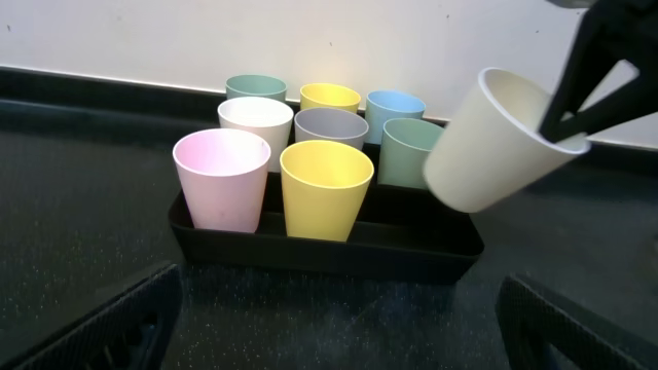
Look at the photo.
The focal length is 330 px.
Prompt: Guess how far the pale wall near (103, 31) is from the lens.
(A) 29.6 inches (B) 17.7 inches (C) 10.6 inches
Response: (B)

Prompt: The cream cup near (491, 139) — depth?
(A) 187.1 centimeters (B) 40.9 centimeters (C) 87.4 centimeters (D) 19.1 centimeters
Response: (D)

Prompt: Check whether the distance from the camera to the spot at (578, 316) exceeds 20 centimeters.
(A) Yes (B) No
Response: (B)

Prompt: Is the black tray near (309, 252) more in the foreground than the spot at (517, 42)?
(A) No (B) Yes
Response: (B)

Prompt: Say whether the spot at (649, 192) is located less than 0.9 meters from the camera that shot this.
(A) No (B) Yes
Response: (B)

